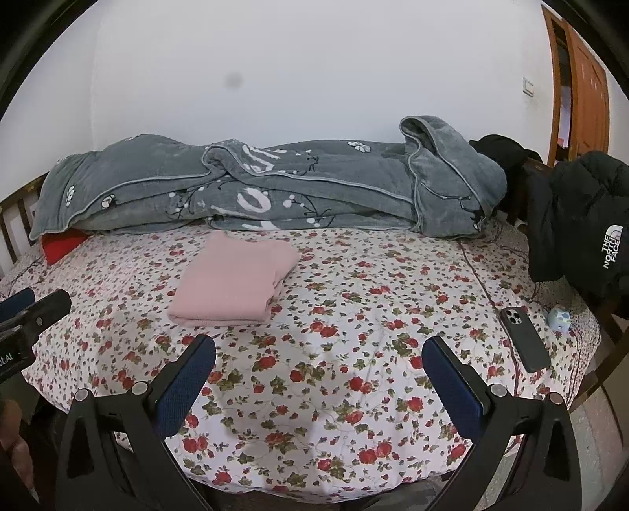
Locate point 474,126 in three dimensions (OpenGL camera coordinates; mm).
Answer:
(700, 643, -795)

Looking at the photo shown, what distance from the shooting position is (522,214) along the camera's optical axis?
0.62 metres

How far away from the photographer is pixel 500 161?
22.19 inches

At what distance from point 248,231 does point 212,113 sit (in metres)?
0.58

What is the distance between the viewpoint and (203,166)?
0.64 metres

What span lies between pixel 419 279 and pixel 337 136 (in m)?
0.67

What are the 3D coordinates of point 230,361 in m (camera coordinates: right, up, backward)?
(-0.124, -0.128, -0.301)

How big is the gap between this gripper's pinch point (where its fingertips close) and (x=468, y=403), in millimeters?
84

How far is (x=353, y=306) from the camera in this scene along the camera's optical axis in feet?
1.30

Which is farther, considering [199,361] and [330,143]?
[330,143]

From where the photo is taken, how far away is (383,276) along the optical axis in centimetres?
48.4

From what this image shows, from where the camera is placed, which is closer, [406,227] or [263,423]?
[263,423]

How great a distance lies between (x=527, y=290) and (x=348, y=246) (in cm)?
47.0

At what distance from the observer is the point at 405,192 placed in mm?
628

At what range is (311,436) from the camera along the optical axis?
239 mm

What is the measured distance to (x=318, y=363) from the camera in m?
0.31

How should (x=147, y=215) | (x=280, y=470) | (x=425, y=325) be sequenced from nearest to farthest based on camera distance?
(x=280, y=470)
(x=425, y=325)
(x=147, y=215)

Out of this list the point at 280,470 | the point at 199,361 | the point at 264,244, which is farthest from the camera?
the point at 264,244

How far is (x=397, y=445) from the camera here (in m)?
0.23

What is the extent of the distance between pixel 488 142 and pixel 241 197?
0.84 m

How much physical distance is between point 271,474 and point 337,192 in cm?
61.9

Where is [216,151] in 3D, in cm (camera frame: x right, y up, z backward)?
(-30.4, 34.5, -61.0)

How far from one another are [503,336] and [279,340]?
375mm

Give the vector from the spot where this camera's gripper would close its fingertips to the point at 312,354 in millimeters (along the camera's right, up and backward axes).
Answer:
(-11, -81, -189)

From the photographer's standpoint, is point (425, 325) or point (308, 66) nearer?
point (425, 325)

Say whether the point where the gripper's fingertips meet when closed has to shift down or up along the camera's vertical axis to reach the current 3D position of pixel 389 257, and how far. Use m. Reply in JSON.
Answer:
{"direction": "up", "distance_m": 0.062}

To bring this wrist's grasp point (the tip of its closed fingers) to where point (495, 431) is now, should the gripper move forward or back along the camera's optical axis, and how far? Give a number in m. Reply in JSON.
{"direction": "back", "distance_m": 0.084}
